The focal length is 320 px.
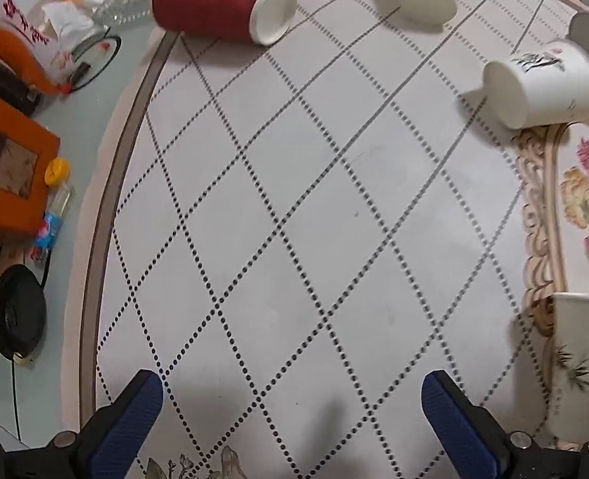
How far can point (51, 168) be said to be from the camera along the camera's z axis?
0.24 metres

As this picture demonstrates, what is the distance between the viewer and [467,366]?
6.27 inches

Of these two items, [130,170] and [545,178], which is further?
[130,170]

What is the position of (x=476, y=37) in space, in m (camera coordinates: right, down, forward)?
(0.172, -0.201, 0.220)

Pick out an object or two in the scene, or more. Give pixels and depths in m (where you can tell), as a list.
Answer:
- round table (288,218): 0.197 m
- red ribbed cup (220,7)

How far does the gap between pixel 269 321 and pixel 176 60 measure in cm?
25.3

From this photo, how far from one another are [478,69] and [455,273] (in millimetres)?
184

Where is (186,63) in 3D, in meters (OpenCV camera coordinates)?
(-0.098, -0.167, 0.250)

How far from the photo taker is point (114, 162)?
233mm

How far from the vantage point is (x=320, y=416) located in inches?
6.47

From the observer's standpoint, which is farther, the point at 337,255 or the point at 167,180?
the point at 167,180

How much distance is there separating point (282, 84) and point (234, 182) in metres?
0.09

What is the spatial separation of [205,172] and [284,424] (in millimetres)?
174

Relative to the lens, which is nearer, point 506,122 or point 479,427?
point 479,427

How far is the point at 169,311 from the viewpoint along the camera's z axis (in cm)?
19.4

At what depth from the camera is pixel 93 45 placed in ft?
1.00

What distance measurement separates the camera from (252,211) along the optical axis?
0.20 meters

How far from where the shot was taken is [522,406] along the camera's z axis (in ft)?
0.48
